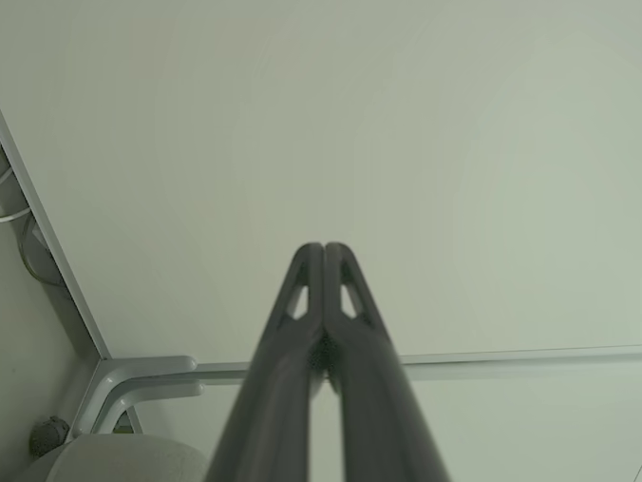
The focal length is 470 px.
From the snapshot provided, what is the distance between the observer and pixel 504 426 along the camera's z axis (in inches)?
40.64

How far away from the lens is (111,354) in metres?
0.914

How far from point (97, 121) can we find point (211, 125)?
155 millimetres

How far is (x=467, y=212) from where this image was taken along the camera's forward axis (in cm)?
71.8

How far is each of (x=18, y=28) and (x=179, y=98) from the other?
0.205 metres

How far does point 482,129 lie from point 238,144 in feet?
1.122

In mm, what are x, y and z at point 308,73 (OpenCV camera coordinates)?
(-17, -217, 596)

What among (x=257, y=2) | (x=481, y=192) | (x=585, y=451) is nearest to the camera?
(x=257, y=2)

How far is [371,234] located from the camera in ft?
2.438

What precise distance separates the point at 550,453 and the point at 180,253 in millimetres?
962

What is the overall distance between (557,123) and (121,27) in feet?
1.927

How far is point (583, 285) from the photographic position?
2.632 ft

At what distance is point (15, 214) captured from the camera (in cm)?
76.1

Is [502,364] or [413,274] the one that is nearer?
[413,274]

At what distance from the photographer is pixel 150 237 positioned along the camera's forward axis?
74.7 cm

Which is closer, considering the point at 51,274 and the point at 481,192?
the point at 481,192

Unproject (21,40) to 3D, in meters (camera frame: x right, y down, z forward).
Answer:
(-0.374, -0.250, 0.571)

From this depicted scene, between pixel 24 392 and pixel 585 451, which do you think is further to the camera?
pixel 585 451

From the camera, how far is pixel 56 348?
876 mm

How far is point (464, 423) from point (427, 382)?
0.172 metres

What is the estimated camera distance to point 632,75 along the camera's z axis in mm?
592

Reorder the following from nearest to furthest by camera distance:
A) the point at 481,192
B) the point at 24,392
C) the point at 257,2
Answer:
the point at 257,2
the point at 481,192
the point at 24,392

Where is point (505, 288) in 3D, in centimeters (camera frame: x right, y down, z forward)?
(32.2, 8.3, 80.7)
